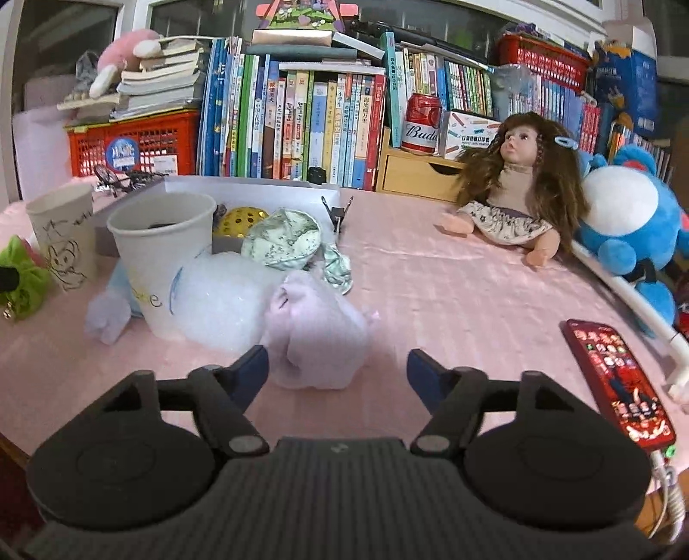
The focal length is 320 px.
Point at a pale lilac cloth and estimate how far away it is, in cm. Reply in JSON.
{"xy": [314, 339], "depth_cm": 16.1}
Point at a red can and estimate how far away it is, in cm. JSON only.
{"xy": [424, 110], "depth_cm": 50.6}
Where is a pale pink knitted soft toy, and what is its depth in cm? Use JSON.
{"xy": [125, 51], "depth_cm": 43.8}
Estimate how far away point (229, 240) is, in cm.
27.9
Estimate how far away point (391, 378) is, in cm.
20.2
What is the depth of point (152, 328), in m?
0.201
